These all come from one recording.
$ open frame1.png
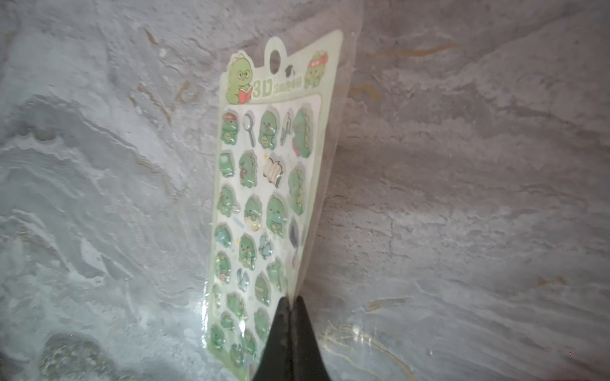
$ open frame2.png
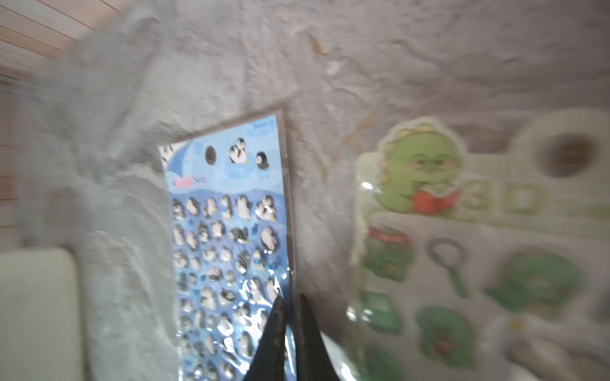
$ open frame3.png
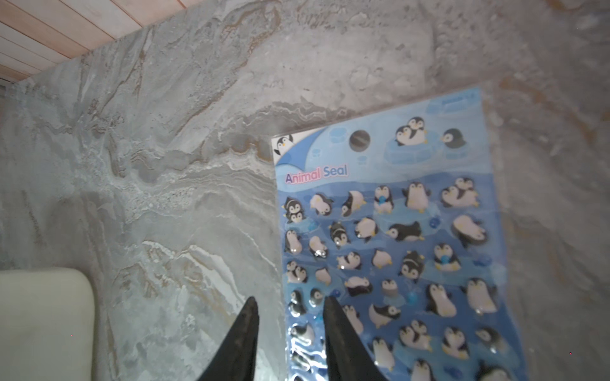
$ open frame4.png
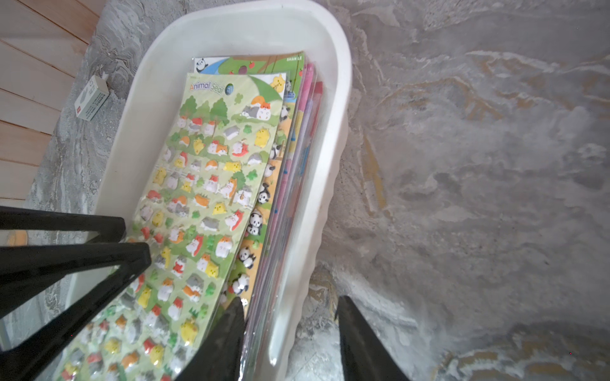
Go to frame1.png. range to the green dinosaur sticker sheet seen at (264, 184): 13.2 centimeters
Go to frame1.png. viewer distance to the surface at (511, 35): 9.9 centimeters
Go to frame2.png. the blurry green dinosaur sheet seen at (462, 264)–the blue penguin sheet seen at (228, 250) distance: 10.2 centimeters
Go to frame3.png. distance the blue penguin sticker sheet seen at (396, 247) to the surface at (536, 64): 8.6 centimeters
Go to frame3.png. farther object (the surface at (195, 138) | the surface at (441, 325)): the surface at (195, 138)
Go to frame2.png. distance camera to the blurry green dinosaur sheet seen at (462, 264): 6.6 centimeters
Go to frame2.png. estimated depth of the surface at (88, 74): 23.6 centimeters
